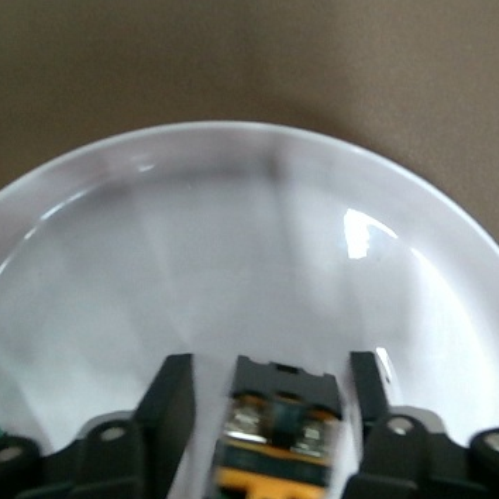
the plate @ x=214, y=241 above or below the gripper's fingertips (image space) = above
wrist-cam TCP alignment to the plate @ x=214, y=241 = 1.3 cm left, 4.6 cm up
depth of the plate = 14.4 cm
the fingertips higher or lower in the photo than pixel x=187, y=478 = higher
